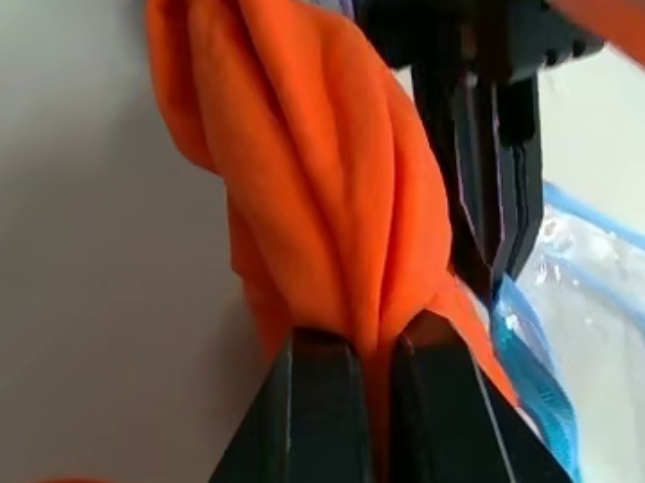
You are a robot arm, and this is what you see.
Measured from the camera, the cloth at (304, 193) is 9 centimeters away.
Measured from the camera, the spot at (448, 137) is 18 centimeters away.
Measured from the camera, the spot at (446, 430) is 7 centimeters away.
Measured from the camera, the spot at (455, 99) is 17 centimeters away.
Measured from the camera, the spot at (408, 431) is 7 centimeters away.
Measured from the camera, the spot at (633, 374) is 31 centimeters away.
